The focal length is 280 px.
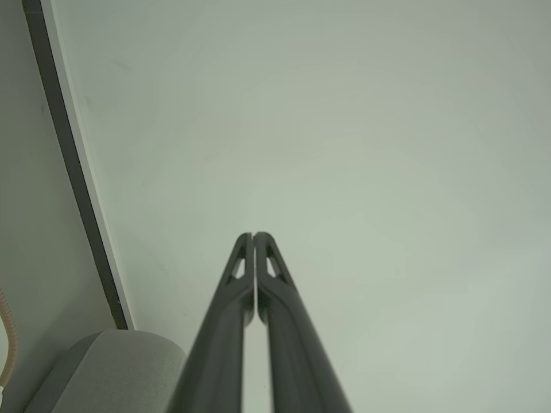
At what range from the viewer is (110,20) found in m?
0.562

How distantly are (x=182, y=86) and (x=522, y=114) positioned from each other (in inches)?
31.22

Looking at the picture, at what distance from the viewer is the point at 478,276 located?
90.4 centimetres

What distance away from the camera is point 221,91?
2.092ft

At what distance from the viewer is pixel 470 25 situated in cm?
60.9

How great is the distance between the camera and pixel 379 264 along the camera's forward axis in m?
0.869

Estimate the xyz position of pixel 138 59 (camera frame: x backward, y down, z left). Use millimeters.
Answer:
(-598, -326, 303)

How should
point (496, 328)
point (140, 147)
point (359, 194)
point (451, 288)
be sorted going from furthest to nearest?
point (496, 328) > point (451, 288) > point (359, 194) > point (140, 147)

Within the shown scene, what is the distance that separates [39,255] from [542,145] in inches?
49.15

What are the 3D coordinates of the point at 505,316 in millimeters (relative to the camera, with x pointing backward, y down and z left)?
(-992, 380, -793)

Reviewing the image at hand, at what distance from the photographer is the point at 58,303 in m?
0.654

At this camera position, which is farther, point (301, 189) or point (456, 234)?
point (456, 234)

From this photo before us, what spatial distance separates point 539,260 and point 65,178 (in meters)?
1.394

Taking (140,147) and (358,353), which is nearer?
(140,147)

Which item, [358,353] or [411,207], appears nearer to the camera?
[411,207]

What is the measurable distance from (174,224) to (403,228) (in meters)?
0.650

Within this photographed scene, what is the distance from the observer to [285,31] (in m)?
0.596

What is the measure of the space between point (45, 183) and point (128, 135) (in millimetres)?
228

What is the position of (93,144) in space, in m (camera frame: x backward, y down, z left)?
(-0.668, -0.160, 0.461)

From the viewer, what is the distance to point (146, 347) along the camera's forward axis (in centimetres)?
64.1

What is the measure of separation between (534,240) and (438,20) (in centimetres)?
68.7

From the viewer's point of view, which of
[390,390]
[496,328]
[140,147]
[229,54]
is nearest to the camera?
[229,54]

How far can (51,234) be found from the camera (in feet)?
2.070
